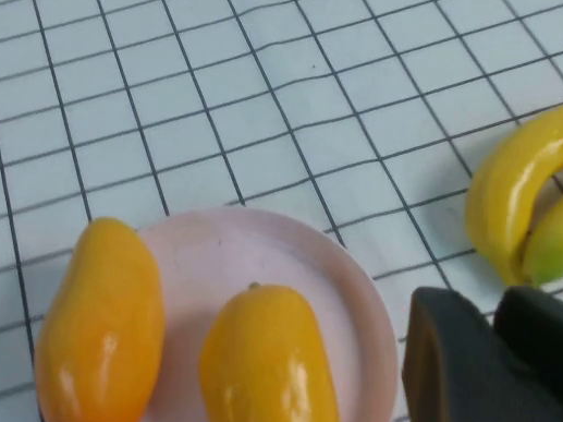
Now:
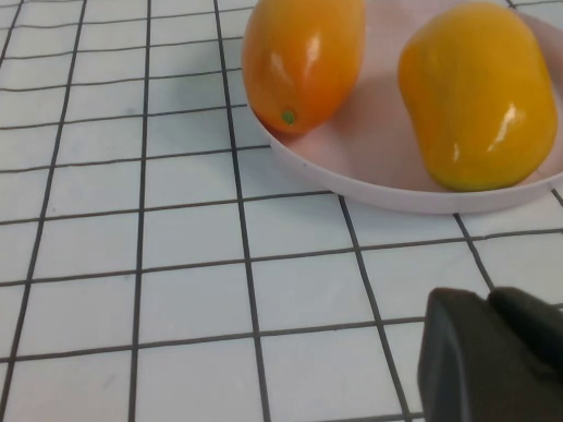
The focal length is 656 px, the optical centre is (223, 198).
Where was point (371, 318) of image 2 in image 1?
out of view
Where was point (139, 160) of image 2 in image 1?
out of view
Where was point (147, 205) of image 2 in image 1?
out of view
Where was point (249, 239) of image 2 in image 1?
out of view
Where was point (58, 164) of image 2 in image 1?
out of view
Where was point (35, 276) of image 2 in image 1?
out of view
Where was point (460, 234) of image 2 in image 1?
out of view
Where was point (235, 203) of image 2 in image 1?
out of view
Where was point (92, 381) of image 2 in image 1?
out of view
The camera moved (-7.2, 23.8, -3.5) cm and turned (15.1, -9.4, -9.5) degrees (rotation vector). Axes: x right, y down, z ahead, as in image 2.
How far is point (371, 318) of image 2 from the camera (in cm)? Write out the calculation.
In image 1: out of view, so can't triangulate
Estimated depth ≈ 26.2 cm
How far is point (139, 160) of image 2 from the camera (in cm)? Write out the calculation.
In image 1: out of view, so can't triangulate
Estimated depth ≈ 34.8 cm
